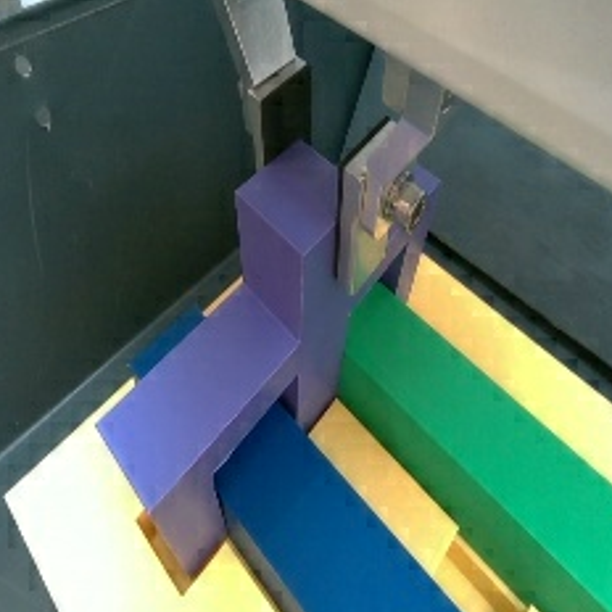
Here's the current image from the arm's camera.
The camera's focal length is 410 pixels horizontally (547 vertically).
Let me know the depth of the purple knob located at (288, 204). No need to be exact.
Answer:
13 cm
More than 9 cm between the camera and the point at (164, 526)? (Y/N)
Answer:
Y
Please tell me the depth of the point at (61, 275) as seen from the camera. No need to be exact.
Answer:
24 cm
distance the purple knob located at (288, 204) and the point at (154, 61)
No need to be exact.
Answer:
16 cm
